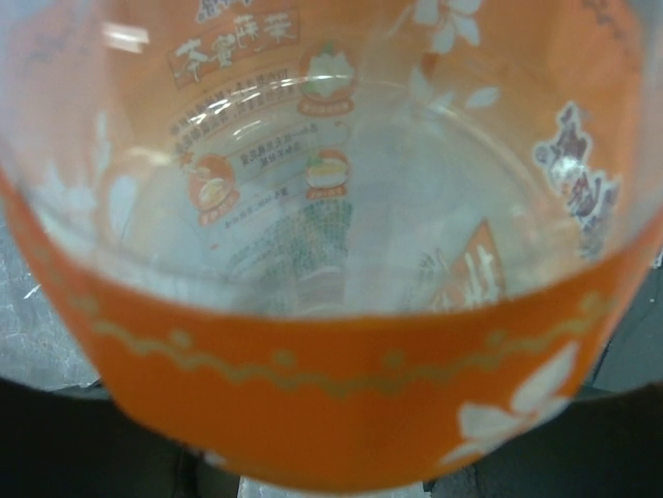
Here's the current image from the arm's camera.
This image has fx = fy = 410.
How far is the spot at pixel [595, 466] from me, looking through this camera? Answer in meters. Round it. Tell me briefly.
The spot at pixel [595, 466] sits about 0.03 m away.

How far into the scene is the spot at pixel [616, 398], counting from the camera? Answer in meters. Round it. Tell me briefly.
Roughly 0.03 m.

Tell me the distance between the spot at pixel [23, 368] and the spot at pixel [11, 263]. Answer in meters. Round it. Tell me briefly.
0.08 m or so.

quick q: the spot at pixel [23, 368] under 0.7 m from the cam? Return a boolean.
true

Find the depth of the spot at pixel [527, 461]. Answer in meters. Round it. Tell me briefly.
About 0.04 m from the camera.

